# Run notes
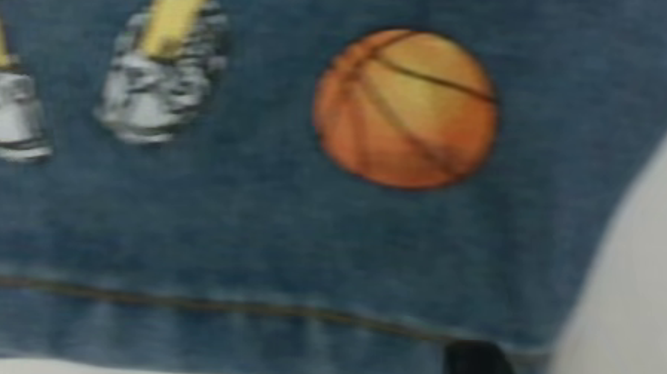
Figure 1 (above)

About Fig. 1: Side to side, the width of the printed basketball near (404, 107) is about 1.2 inches.
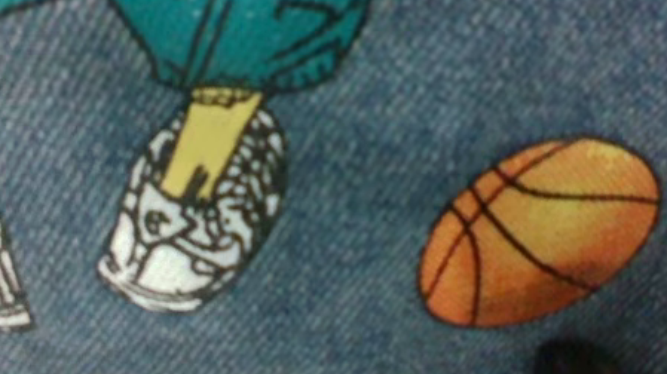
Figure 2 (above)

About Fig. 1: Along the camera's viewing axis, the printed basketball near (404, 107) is 6.0 inches out.
